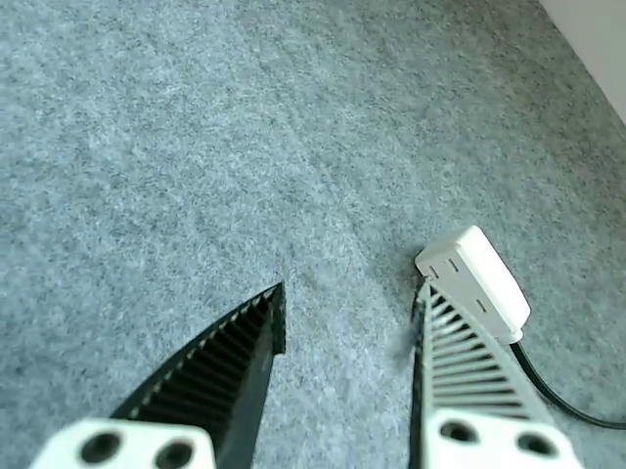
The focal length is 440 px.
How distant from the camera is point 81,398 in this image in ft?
0.47

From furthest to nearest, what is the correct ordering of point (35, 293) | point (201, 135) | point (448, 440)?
point (201, 135) > point (35, 293) > point (448, 440)

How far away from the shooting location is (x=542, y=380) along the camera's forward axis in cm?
22.1

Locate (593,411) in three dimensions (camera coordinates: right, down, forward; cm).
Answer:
(14.3, 9.0, 22.5)

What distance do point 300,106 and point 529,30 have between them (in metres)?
0.25

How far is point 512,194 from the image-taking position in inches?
10.69

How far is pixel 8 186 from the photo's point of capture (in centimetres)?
16.0

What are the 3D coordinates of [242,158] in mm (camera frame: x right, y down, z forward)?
(-33, -36, 204)

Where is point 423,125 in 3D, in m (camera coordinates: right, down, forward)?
(0.065, -0.066, 0.264)

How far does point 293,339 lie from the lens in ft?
0.59

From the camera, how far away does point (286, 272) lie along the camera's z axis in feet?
0.62

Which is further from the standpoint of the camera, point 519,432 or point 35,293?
point 35,293

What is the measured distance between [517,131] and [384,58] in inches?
4.16

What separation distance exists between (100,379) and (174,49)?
0.501 feet

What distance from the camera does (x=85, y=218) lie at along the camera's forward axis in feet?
0.55

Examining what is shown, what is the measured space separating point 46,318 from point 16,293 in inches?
0.51

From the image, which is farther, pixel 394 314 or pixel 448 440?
pixel 394 314

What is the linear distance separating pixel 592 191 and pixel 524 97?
0.08 meters

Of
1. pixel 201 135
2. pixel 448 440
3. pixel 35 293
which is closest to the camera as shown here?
pixel 448 440

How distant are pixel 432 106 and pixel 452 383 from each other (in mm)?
223

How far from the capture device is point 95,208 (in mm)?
169

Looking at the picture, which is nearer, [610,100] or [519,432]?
[519,432]

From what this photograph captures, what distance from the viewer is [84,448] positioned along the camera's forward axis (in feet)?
0.23
